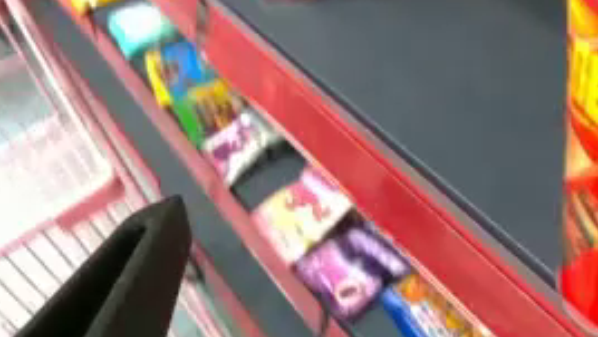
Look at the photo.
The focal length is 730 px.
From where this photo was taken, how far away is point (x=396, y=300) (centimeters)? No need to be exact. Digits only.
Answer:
81
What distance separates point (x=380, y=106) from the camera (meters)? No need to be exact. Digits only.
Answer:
0.46
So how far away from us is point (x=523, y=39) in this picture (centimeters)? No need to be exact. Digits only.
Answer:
48
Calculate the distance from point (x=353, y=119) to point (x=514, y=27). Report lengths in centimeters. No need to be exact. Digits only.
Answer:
13
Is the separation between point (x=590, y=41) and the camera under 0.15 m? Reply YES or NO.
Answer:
NO
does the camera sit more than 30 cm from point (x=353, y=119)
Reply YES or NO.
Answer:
YES
